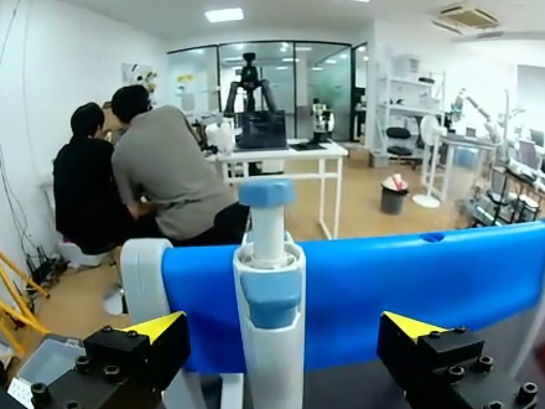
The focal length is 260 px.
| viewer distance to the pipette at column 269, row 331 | 3 in |
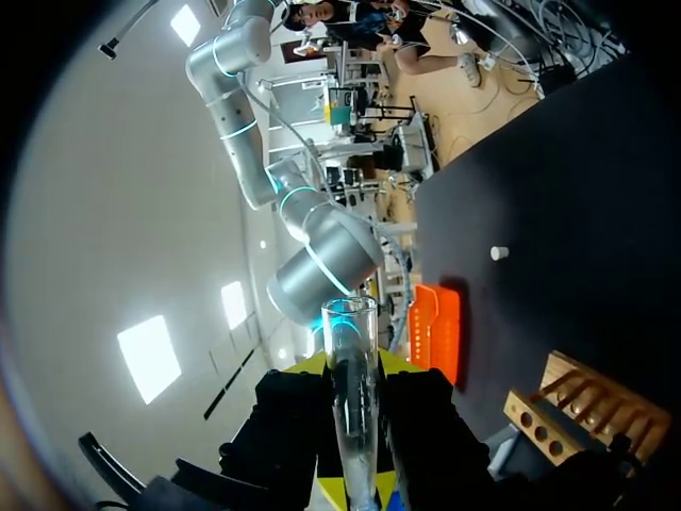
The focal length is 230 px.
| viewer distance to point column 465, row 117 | 49 in |
